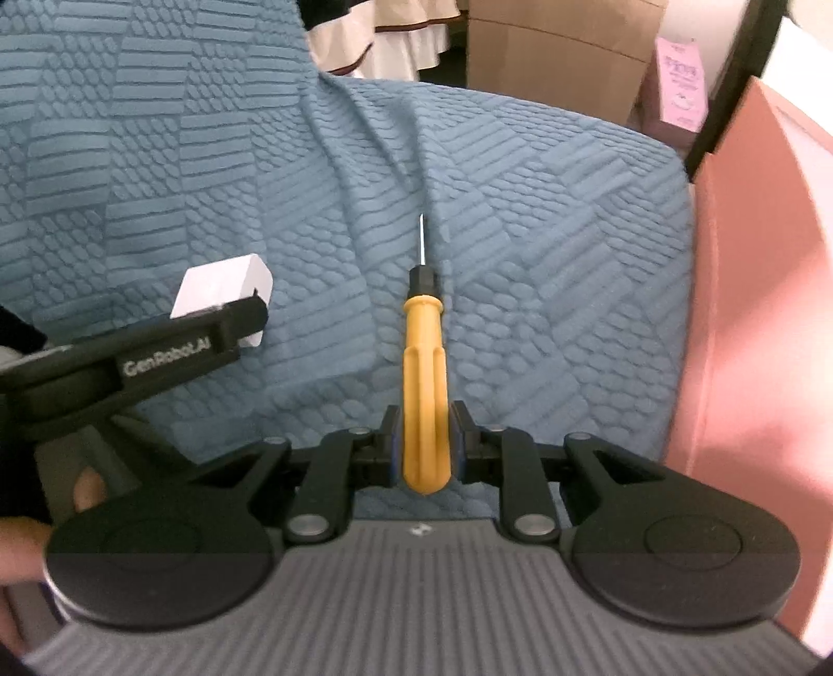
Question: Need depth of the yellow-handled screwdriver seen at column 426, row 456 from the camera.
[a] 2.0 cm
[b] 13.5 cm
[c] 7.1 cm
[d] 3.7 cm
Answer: b

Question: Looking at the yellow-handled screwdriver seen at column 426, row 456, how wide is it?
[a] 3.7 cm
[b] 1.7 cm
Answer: b

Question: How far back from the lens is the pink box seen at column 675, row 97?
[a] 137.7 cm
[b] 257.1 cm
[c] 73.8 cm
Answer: c

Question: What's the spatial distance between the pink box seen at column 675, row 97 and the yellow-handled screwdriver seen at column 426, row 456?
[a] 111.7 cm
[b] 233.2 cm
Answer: a

